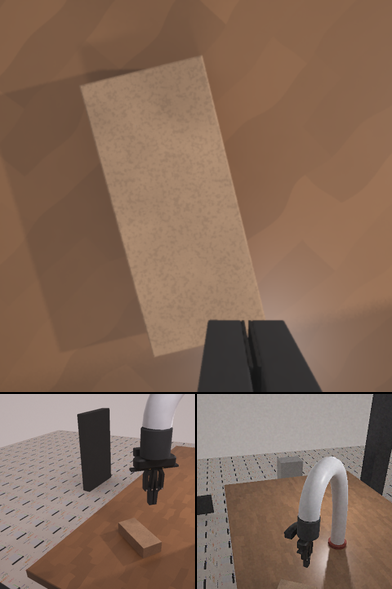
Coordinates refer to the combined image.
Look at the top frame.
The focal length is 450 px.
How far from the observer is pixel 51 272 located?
0.269m

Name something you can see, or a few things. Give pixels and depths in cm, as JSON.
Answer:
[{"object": "box", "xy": [173, 201], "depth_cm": 22.4}]

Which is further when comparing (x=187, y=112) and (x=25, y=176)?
(x=25, y=176)

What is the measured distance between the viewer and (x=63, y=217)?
26.5cm

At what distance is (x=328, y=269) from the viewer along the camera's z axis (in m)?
0.263

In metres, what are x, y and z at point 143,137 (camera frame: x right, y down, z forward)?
(-0.026, -0.029, 0.221)

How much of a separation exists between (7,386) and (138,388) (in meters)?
0.079

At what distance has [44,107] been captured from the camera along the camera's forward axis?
0.258 meters

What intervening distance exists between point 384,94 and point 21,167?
21.3cm

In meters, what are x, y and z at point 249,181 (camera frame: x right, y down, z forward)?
(0.031, -0.008, 0.259)

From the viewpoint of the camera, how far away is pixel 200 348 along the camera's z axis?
10.68 inches

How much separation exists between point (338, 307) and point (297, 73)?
5.54 inches

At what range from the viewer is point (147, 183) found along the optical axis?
22.4 cm

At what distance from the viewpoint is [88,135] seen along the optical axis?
0.849 feet

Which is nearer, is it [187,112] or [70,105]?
[187,112]

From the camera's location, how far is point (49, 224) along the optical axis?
265 mm

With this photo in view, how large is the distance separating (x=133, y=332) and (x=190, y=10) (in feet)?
0.626
